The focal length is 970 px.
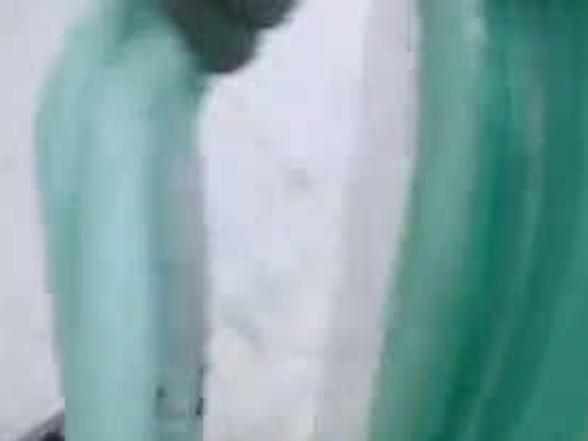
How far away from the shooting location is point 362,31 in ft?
1.461

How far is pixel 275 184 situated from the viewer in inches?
14.94

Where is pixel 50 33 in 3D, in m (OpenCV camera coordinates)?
(-0.113, -0.087, 0.447)

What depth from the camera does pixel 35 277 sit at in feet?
1.138

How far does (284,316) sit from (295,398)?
0.034 metres

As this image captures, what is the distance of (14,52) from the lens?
438 millimetres

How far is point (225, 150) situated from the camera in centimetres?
39.3

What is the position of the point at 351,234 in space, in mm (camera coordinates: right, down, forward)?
(21, 5, 360)

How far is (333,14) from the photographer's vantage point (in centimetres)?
45.5

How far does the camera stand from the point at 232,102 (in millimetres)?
413

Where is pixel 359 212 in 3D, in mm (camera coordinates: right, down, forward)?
(24, -3, 367)

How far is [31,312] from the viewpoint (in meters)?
0.337

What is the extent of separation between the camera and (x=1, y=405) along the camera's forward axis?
31.0 centimetres
